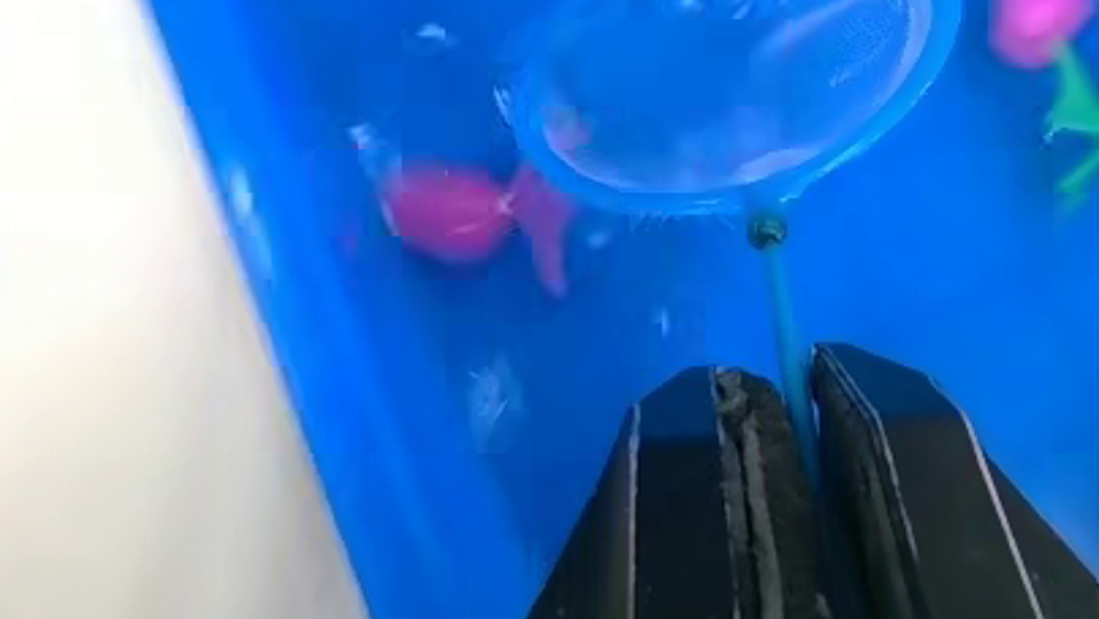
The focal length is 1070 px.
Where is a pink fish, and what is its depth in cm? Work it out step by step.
Location: (454, 215)
Endpoints: (384, 183), (566, 239)
Size in the image = sqrt((566 - 384)**2 + (239 - 183)**2) = 190 px
Physical size ~ 3.5 cm
Depth = focal length * physical size / size in the image = 1070 * 3.5 / 190 = 19.7 cm
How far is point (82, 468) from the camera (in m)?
0.179
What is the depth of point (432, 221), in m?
0.183
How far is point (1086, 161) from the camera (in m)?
0.191
